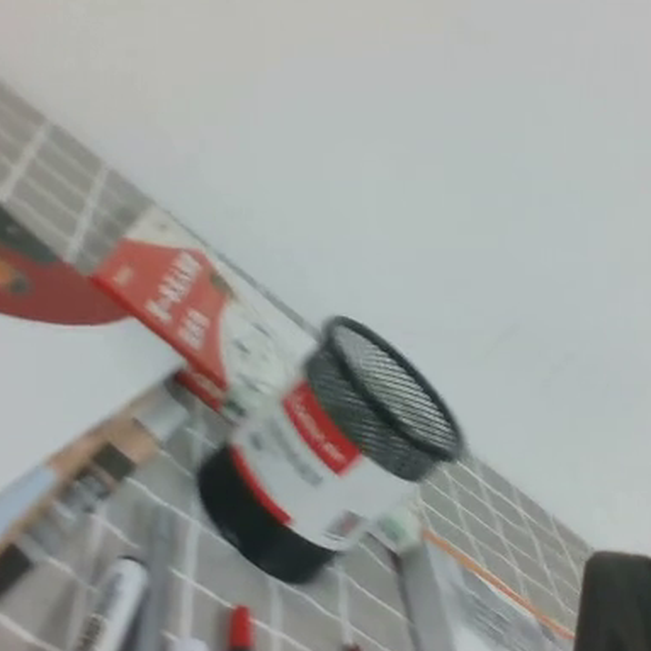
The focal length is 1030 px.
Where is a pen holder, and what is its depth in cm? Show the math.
Location: (332, 452)
Opposite edges: (268, 401), (381, 514)
Span in pixels = √((381 − 268)² + (514 − 401)²) = 160 px
Real span ≈ 7.5 cm
Distance = focal length × real span ÷ span in pixels = 1030 × 7.5 ÷ 160 = 48.3 cm
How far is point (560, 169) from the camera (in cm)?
75.2
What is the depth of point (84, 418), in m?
0.435
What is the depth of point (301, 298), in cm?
81.6
